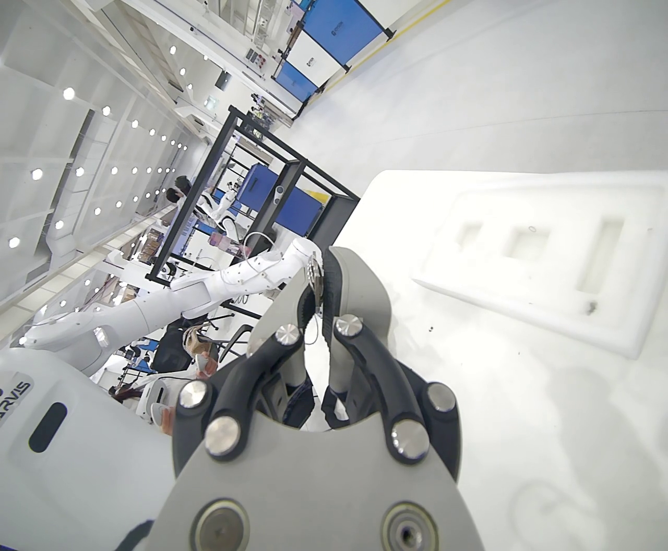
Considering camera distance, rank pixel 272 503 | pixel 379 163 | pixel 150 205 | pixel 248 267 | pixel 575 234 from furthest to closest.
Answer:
pixel 150 205 → pixel 379 163 → pixel 248 267 → pixel 575 234 → pixel 272 503

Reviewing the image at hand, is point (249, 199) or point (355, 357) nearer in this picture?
point (355, 357)

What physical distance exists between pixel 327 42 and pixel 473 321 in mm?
5478

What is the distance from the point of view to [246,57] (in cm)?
468.9

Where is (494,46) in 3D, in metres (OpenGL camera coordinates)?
(1.162, 1.448, -1.512)

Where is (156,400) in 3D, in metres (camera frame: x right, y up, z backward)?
(-0.603, -0.506, -0.869)

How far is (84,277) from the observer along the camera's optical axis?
5186mm

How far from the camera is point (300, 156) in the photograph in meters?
1.076

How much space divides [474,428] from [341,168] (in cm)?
273.0

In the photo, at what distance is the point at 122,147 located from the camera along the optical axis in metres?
5.042

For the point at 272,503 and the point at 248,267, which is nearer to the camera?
the point at 272,503

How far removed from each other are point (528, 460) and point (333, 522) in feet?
1.199

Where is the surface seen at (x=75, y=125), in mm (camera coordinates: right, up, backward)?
(-4011, 2217, -3740)

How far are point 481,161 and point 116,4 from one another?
528.3cm

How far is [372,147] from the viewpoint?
7.750 feet

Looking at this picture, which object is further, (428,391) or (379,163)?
(379,163)

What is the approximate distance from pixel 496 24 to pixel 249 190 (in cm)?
226.1

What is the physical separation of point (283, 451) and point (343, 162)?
3008mm

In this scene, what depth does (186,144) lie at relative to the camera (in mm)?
5994

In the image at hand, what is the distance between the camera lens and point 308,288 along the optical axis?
0.370ft

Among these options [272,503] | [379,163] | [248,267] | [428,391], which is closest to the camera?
[272,503]

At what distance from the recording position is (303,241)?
0.569m

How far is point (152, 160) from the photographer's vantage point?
18.782 feet
